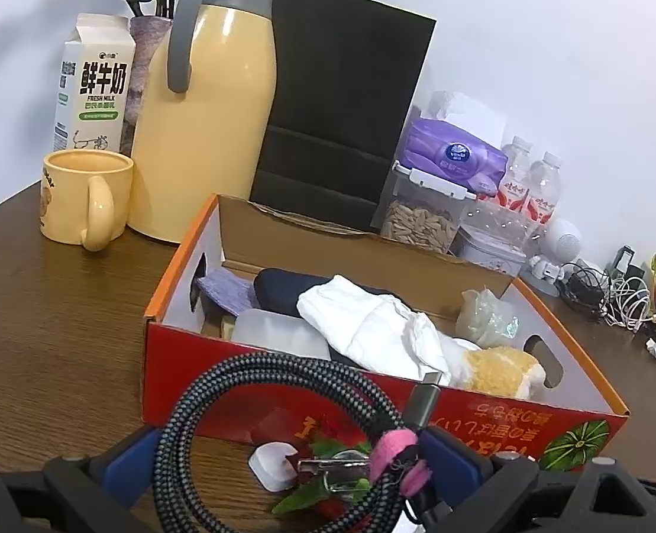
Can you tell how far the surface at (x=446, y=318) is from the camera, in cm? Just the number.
46.6
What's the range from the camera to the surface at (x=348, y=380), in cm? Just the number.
14.9
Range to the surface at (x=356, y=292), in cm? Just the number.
32.4
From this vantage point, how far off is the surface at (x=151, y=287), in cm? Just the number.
35.3
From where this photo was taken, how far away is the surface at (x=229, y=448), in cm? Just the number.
22.7
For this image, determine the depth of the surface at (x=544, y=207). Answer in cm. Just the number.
67.6
